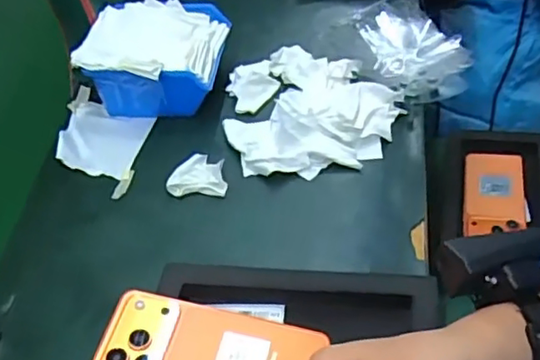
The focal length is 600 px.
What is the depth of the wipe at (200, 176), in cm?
58.7
